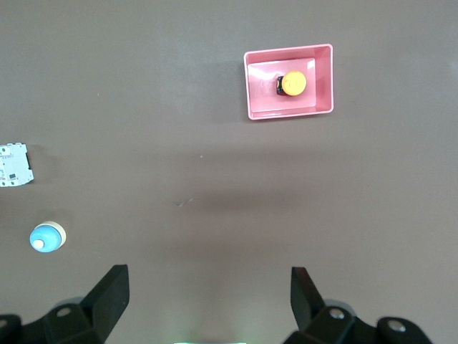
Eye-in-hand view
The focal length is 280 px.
fingertip-to-pink bin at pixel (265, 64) distance	43.9 centimetres
fingertip aim correction toward the yellow cap	right: 11.5 centimetres / up: 17.2 centimetres
the yellow cap depth estimate	44.3 centimetres
